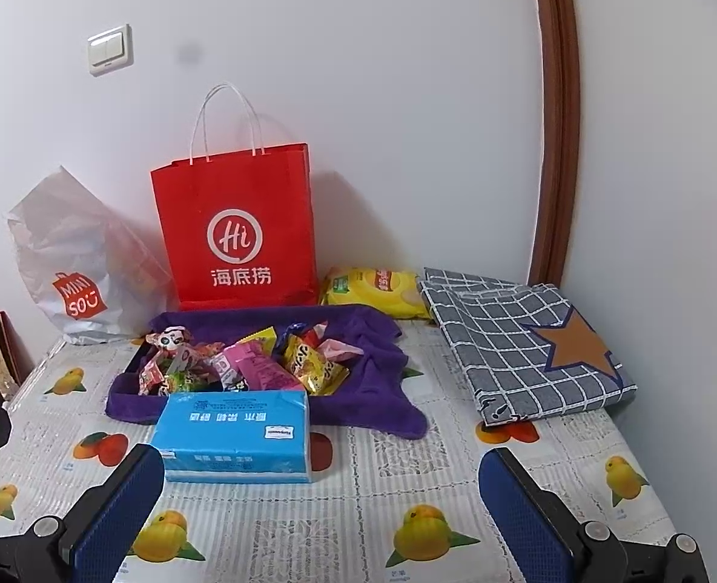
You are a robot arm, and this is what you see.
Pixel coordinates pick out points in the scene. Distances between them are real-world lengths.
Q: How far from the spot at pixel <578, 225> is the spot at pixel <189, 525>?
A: 29.6 inches
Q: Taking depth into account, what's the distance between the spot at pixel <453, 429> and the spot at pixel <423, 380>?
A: 3.5 inches
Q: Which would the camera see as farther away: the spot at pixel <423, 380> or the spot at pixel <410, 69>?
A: the spot at pixel <410, 69>
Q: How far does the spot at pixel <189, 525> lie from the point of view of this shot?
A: 10.7 inches
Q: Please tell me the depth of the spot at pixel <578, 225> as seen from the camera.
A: 24.2 inches
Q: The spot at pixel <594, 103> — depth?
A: 19.6 inches
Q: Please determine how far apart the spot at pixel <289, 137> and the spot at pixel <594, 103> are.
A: 21.1 inches
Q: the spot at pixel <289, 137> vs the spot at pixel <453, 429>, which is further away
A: the spot at pixel <289, 137>
